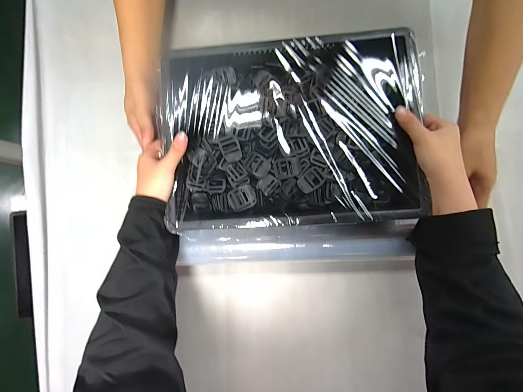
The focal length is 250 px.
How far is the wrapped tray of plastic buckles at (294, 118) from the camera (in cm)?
34.9
